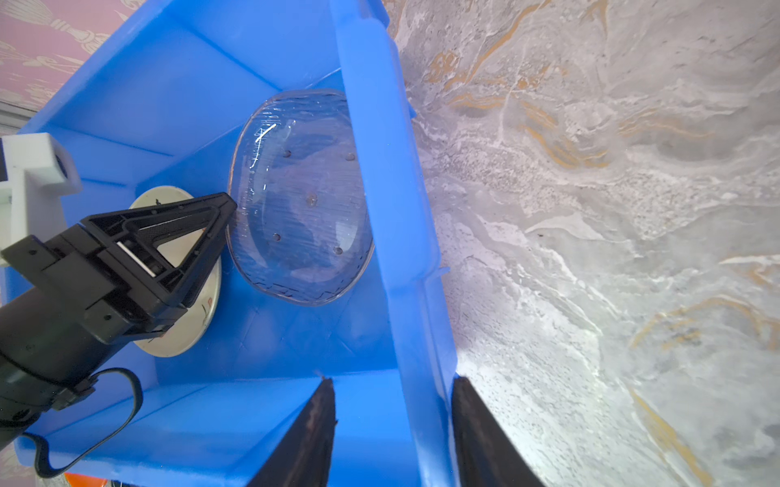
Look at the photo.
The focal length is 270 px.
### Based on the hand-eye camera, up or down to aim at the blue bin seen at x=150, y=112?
Up.

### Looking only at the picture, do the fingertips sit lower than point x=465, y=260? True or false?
True.

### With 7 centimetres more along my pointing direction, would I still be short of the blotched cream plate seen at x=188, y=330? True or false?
True.

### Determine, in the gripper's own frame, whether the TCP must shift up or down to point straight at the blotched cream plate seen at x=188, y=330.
Down.

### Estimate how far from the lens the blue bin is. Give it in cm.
Around 21.0 centimetres.

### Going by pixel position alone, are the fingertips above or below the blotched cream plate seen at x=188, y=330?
Below.

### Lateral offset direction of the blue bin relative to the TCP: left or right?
Left.

